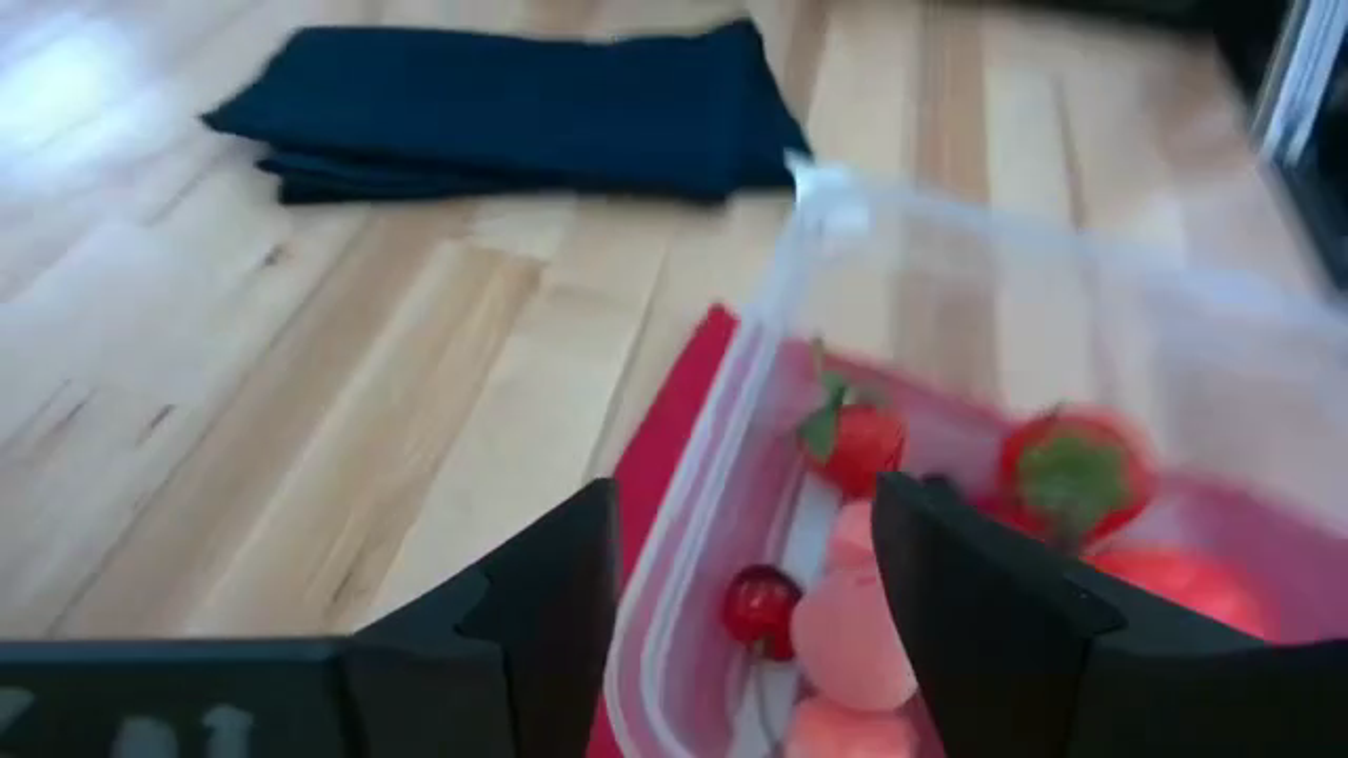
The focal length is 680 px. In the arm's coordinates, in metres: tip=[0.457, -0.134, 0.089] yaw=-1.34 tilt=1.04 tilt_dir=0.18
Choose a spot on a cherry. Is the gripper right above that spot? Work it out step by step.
Cherry: at (761, 607)
Going straight down, the gripper lands at: (691, 668)
Error right in the picture ~ 0.016 m
Error up in the picture ~ 0.011 m
Picture right, in the arm's axes = (cos(yaw), sin(yaw)) = (cos(-1.34), sin(-1.34)) = (0.229, -0.973)
Picture up, in the arm's axes = (-sin(yaw), cos(yaw)) = (0.973, 0.229)
Move = error right * picture right + error up * picture up = 0.016 * (0.229, -0.973) + 0.011 * (0.973, 0.229) = (0.014, -0.013) m
Goal = tip + move = (0.457, -0.134) + (0.014, -0.013) = (0.471, -0.147) m
Length of the move = sqrt(0.014**2 + (-0.013)**2) = 0.019 m
Lined up (within 0.02 m)? 0.019 < 0.02, so yes
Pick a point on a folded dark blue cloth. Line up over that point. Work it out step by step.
Folded dark blue cloth: at (506, 110)
Going straight down, the gripper lands at: (691, 668)
Error right in the picture ~ -0.083 m
Error up in the picture ~ 0.235 m
Picture right, in the arm's axes = (cos(yaw), sin(yaw)) = (cos(-1.34), sin(-1.34)) = (0.229, -0.973)
Picture up, in the arm's axes = (-sin(yaw), cos(yaw)) = (0.973, 0.229)
Move = error right * picture right + error up * picture up = -0.083 * (0.229, -0.973) + 0.235 * (0.973, 0.229) = (0.210, 0.135) m
Goal = tip + move = (0.457, -0.134) + (0.210, 0.135) = (0.667, 0.001) m
Length of the move = sqrt(0.210**2 + 0.135**2) = 0.250 m
Lined up already (within 0.02 m)? 0.250 >= 0.02, so no
